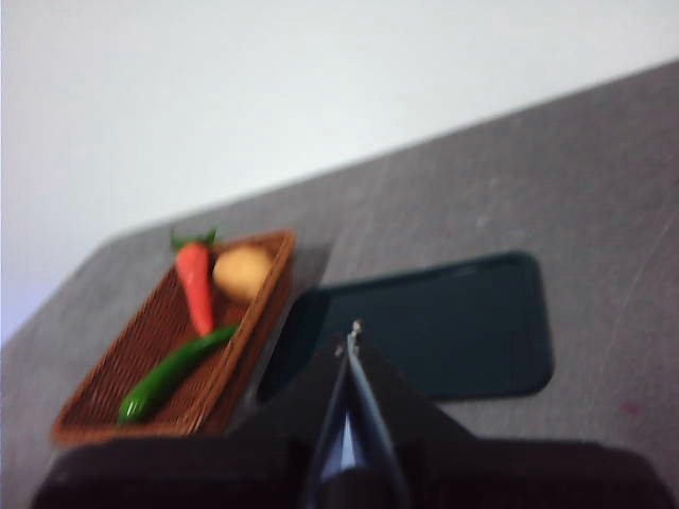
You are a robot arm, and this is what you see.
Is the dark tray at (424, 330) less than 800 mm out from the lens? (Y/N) Y
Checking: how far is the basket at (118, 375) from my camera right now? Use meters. 0.531 m
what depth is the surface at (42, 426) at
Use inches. 23.3 in
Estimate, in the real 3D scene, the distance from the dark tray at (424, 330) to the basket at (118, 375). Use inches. 13.5 in
